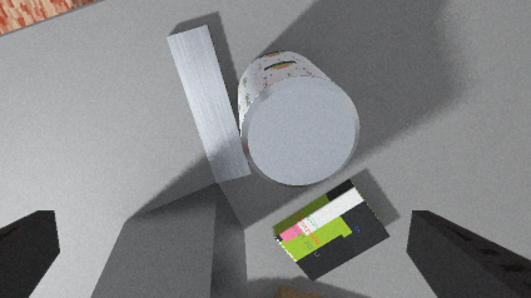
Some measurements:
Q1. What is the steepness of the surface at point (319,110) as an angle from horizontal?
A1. about 0 deg

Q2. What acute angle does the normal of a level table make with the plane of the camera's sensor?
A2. about 67 deg

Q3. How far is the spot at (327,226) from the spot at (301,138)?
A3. about 0.162 metres

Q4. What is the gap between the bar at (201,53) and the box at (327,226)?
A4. about 0.066 metres

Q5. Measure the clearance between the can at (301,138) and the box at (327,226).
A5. about 0.072 metres

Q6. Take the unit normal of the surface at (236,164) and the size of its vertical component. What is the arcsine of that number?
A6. about 90 deg

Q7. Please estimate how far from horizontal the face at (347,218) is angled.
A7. about 0 deg

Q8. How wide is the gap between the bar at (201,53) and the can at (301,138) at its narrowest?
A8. about 0.006 metres

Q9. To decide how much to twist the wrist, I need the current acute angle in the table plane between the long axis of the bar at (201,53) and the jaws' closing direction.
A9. about 74 deg

